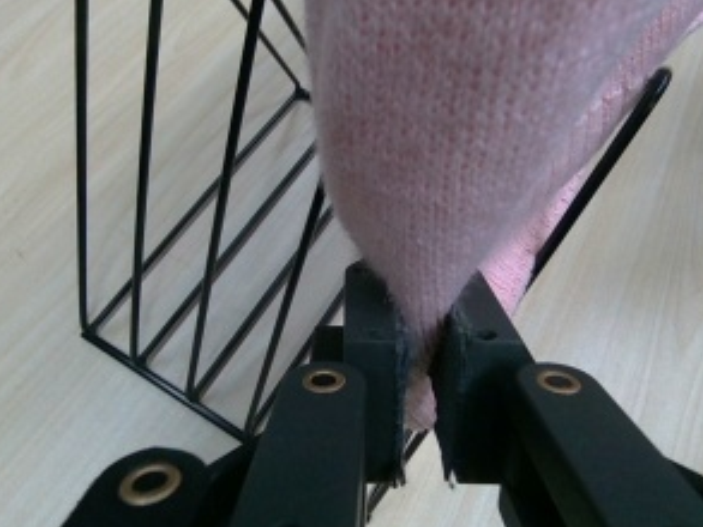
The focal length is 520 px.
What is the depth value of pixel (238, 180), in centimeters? Approximately 30.3 cm
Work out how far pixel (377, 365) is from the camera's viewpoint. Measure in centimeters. Approximately 8.0 cm
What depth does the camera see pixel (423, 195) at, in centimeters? Approximately 7.5 cm
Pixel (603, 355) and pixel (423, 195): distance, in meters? Approximately 0.237 m
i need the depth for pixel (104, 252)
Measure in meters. Approximately 0.280 m
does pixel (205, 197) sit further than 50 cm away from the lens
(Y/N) N
